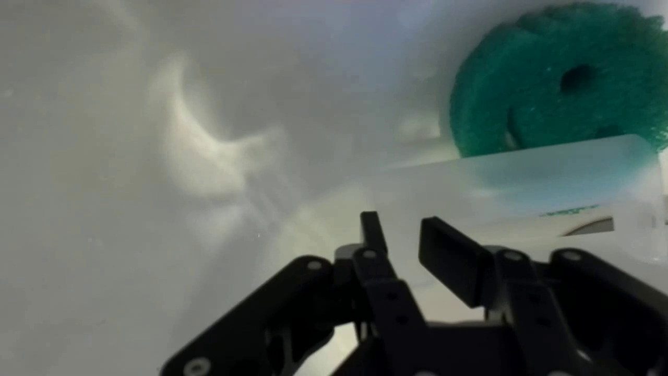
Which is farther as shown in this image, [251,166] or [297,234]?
[297,234]

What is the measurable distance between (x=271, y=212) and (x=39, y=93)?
0.145 meters

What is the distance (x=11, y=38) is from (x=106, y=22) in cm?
5.5

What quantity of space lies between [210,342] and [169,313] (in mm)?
225

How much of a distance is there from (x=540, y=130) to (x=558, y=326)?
0.117 m

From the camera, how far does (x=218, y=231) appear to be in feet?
0.819

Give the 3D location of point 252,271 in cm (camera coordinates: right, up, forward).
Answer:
(-5.8, -5.6, 26.3)

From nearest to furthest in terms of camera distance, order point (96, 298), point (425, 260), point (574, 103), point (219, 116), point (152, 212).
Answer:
1. point (425, 260)
2. point (574, 103)
3. point (219, 116)
4. point (152, 212)
5. point (96, 298)

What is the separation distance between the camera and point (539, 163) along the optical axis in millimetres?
174

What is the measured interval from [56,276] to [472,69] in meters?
0.305

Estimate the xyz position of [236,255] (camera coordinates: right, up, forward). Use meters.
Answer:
(-0.067, -0.044, 0.258)

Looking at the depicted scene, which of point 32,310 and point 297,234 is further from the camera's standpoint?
point 32,310

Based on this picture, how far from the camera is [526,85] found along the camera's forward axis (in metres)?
0.166

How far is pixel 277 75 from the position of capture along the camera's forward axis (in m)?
0.203

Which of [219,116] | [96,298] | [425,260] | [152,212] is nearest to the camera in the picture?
[425,260]

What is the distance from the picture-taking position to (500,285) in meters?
0.104

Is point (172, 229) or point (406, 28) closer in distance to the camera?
point (406, 28)

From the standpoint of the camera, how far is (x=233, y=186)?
234mm

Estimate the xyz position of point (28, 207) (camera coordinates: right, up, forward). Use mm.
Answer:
(-201, -11, 250)

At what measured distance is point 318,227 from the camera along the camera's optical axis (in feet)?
0.806

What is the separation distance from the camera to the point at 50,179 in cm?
23.9

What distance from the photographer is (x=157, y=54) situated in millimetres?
201

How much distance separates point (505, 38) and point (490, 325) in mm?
131
